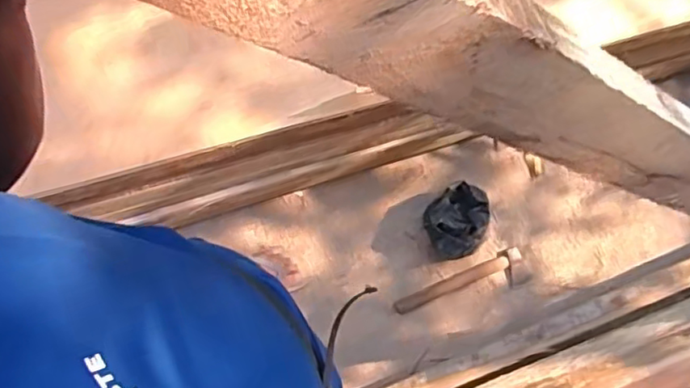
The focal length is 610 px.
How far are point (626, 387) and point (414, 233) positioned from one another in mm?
571

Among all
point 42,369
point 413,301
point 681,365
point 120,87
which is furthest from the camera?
point 413,301

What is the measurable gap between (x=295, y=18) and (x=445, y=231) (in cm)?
123.3

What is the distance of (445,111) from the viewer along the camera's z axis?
290 millimetres

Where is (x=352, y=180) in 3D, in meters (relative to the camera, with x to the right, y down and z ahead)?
(0.019, -0.033, 1.480)

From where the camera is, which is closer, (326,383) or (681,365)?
(326,383)

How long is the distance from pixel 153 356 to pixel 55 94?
3.079 feet

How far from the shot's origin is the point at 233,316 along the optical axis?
0.38 m

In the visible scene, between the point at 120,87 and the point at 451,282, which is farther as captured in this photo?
the point at 451,282

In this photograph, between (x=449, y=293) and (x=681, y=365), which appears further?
(x=449, y=293)

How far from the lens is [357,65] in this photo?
0.25 m

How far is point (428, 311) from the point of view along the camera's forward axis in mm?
1459

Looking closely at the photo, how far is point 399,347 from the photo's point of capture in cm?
143.8

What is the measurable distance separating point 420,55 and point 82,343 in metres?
0.19

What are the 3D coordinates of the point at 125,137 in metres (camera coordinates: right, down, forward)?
(-0.391, -0.100, 1.079)

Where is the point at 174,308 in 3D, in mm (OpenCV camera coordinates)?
(-95, 64, 338)

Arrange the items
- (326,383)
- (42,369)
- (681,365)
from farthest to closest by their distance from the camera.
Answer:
(681,365) → (326,383) → (42,369)

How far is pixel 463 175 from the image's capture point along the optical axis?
153.9 centimetres

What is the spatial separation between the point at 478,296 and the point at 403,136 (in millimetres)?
447

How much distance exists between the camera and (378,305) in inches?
57.72

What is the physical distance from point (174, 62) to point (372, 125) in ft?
1.31

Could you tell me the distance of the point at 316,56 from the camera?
0.24m

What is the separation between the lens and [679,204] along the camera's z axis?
46.4 cm
